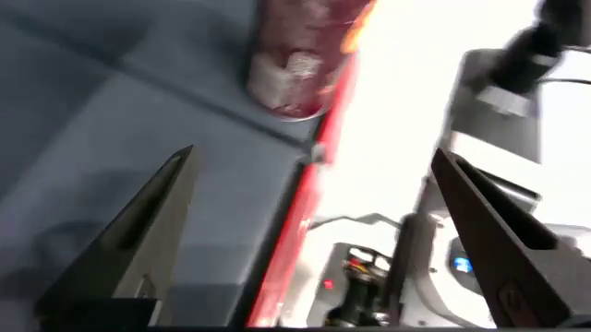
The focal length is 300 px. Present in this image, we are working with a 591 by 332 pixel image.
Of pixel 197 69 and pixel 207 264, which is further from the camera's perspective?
pixel 197 69

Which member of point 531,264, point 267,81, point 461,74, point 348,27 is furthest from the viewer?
point 461,74

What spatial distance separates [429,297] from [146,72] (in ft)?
1.240

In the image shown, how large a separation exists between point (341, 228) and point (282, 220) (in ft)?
2.902

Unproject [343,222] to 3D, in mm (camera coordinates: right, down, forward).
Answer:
(162, 173, 1056)

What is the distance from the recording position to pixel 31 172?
0.551ft

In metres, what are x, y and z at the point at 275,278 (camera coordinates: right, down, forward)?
(-0.012, 0.062, 0.179)

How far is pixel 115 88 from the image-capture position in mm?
198

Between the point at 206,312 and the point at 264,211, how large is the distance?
63 mm

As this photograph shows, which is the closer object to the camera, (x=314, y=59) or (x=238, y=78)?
(x=314, y=59)

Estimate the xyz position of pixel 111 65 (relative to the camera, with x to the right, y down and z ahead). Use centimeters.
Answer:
(-12.3, -7.1, 20.3)

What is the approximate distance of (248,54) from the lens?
23.2cm

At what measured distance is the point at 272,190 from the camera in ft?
0.640

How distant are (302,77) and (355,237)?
0.936 meters

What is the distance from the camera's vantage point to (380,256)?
104.5 cm

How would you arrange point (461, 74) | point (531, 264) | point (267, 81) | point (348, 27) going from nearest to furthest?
1. point (531, 264)
2. point (348, 27)
3. point (267, 81)
4. point (461, 74)

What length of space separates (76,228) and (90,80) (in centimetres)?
9.6

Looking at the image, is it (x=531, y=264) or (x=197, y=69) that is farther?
(x=197, y=69)

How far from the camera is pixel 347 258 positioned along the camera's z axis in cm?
101.0

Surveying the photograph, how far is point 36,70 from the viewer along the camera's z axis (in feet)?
0.625

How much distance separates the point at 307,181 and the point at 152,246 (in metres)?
0.136

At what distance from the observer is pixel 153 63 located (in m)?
0.211

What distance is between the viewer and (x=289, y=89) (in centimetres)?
18.8
